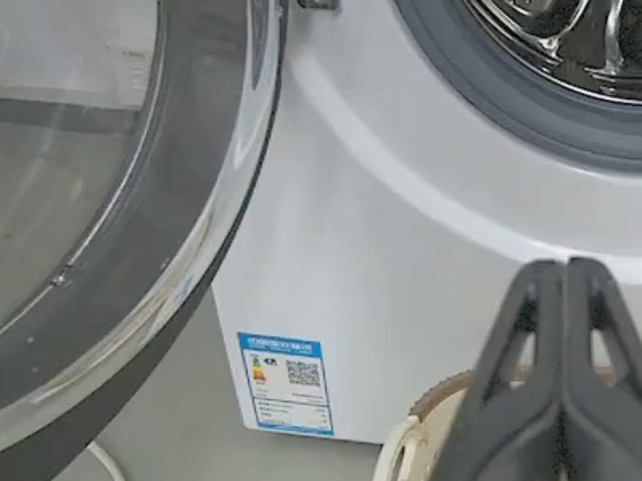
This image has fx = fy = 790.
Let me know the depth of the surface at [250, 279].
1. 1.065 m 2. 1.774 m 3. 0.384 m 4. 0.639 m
4
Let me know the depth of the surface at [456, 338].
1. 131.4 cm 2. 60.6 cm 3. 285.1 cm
2
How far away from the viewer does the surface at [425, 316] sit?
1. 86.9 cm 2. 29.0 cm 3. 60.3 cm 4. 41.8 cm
3
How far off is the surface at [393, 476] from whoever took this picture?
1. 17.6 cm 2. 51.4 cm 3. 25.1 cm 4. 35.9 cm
2
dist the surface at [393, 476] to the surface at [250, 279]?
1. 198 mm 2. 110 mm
1
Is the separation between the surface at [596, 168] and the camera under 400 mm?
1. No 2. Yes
1
